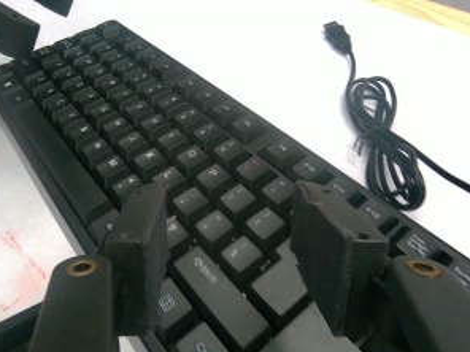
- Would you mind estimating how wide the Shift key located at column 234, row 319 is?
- 17 mm
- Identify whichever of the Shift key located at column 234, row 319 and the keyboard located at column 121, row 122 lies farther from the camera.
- the keyboard
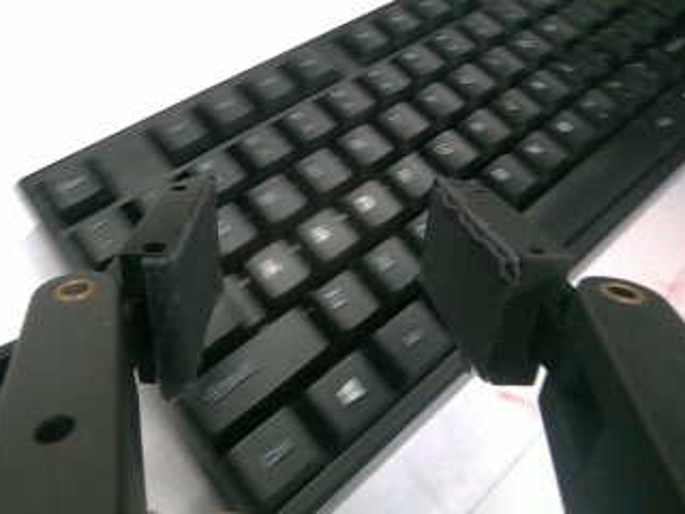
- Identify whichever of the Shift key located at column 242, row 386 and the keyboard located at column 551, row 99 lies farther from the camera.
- the keyboard
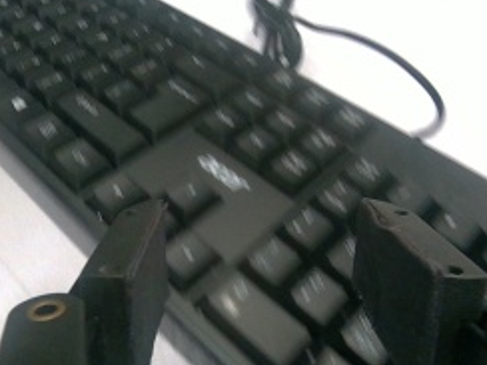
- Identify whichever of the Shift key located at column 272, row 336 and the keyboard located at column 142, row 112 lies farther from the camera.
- the keyboard
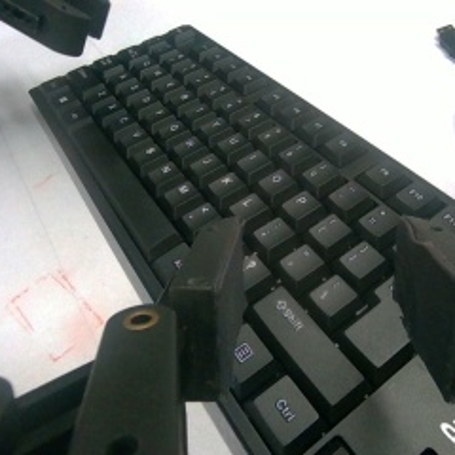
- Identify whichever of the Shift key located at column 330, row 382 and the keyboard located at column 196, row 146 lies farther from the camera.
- the keyboard
